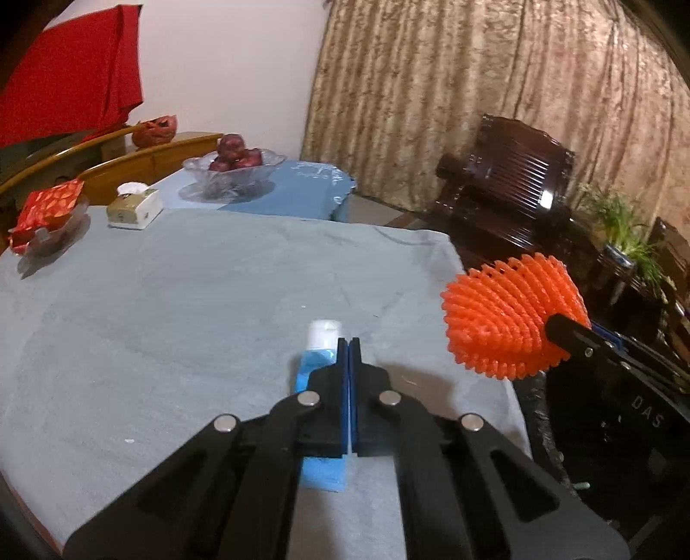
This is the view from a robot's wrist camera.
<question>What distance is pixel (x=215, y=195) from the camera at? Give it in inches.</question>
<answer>22 inches or so.</answer>
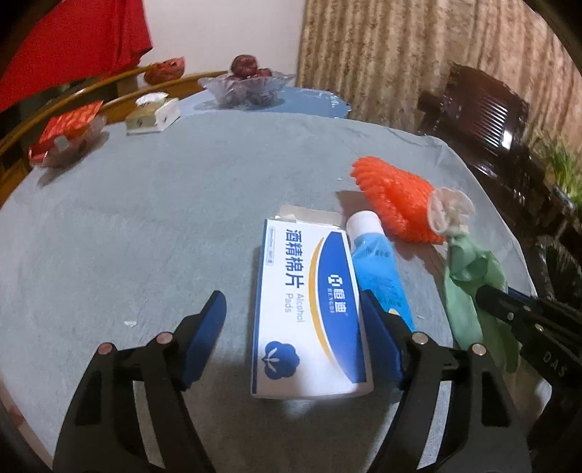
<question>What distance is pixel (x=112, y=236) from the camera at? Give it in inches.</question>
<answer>7 inches or so.</answer>
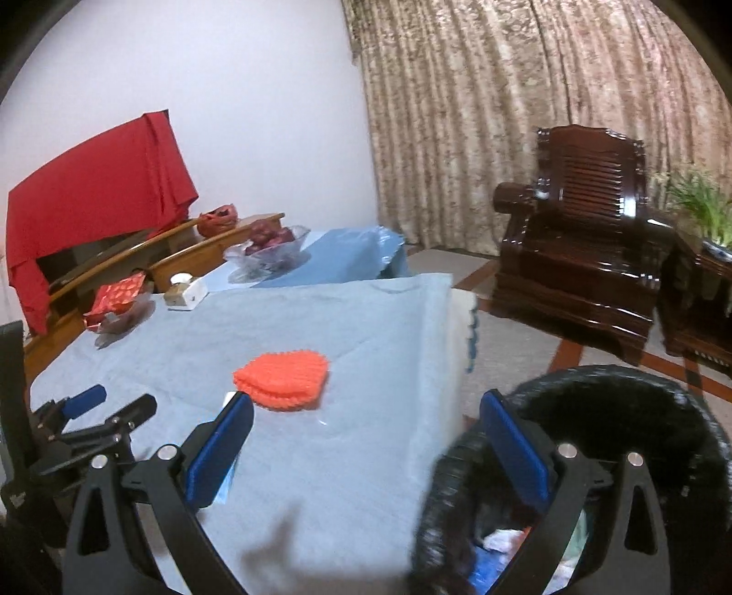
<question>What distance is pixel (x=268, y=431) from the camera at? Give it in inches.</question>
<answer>11 inches or so.</answer>
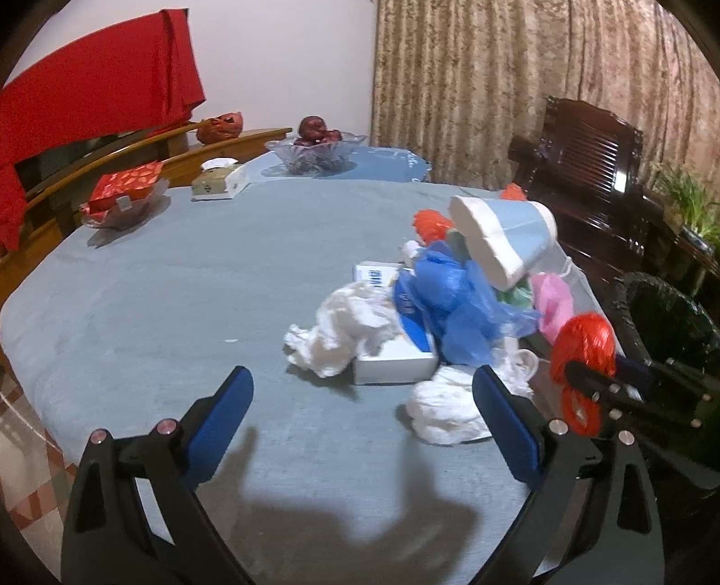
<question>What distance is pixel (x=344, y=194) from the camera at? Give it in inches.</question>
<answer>19 inches or so.</answer>
